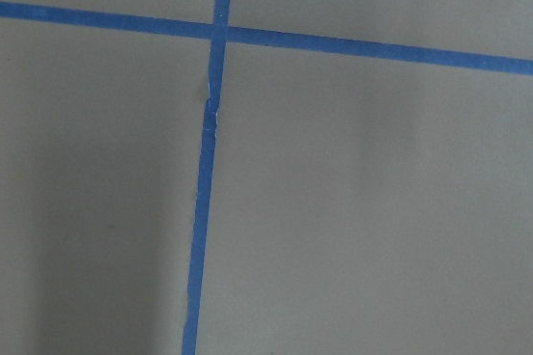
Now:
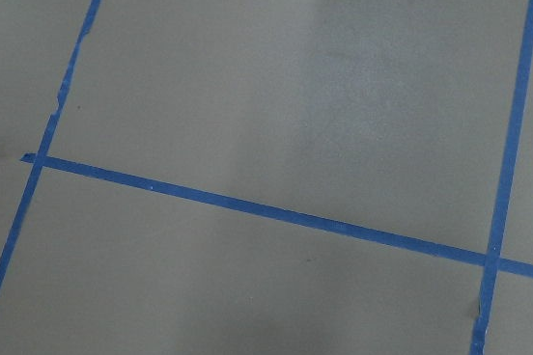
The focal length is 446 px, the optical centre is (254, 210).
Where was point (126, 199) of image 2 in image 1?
out of view
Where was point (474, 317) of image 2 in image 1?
[204, 100]
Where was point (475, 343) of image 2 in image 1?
[207, 129]
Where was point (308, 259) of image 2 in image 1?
[8, 57]
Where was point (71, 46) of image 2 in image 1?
out of view
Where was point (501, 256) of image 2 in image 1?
[229, 24]
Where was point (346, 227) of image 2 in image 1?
[47, 11]
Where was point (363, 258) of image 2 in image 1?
[73, 47]
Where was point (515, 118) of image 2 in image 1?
out of view
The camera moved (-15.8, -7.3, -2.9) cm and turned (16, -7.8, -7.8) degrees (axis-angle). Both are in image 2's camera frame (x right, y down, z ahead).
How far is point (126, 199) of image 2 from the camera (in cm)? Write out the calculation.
Same point in image 1: out of view, so can't triangulate
Depth: about 39.7 cm
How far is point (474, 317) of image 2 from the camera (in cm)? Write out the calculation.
Same point in image 1: (204, 100)
Lens distortion: small
Without the rotation = (204, 100) rotated by (-16, 7.8, 7.8) degrees = (272, 225)
Disparity in x = 272 - 474 = -202 px
Pixels from centre = 272 - 254 = 18 px
Depth = (focal length * move right - pixels from centre * move ahead) / disparity = (446 * (-15.8) - 18 * (-2.9)) / (-202) = (-7046.8 - (-52.2)) / (-202) = -6994.6 / (-202) = 34.6 cm
